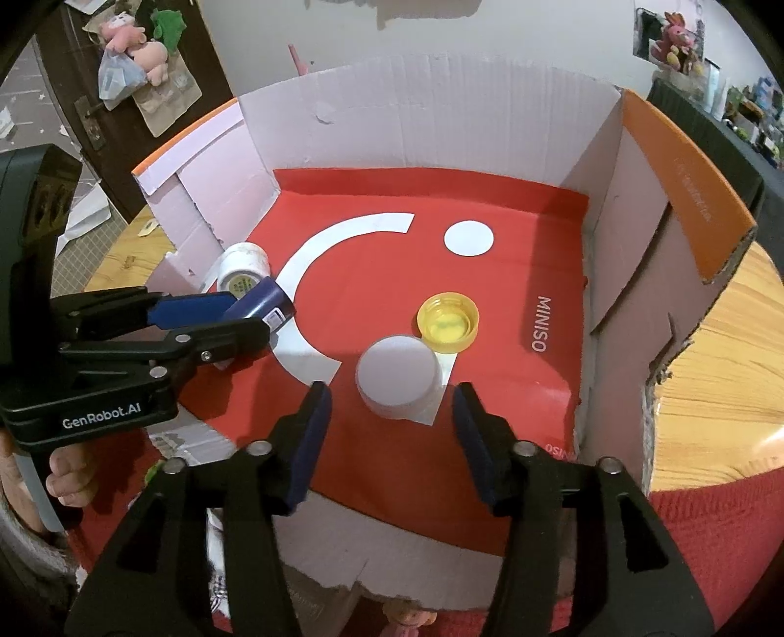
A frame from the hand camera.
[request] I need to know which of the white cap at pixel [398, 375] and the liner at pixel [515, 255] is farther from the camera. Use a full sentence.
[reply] Ranking the white cap at pixel [398, 375] and the liner at pixel [515, 255] by depth, the farther comes out as the liner.
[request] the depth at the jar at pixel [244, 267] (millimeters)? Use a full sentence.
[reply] The camera sees the jar at pixel [244, 267] at a depth of 168 mm.
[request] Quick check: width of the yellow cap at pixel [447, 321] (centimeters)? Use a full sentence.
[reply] Measured across, the yellow cap at pixel [447, 321] comes to 3.1 cm.
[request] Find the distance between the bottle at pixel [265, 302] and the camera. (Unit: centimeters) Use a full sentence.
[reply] From the viewpoint of this photo, the bottle at pixel [265, 302] is 15.7 cm away.
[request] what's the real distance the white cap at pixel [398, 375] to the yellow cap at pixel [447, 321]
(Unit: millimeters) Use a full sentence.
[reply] A string stretched from the white cap at pixel [398, 375] to the yellow cap at pixel [447, 321] would measure 40 mm.
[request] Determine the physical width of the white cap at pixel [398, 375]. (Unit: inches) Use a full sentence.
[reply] The white cap at pixel [398, 375] is approximately 1.6 in in width.
